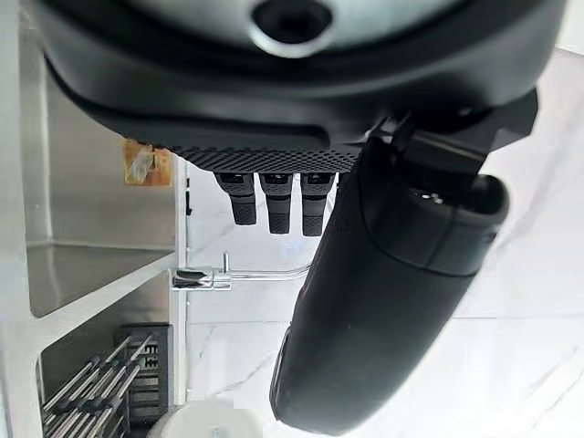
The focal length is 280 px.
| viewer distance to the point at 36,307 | 6 inches |
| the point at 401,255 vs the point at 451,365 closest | The point at 401,255 |
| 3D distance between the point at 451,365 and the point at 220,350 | 23 inches |
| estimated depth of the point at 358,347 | 3 inches |
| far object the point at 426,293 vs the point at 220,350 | The point at 220,350 |
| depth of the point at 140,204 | 19 inches |
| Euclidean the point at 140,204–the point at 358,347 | 20 inches |
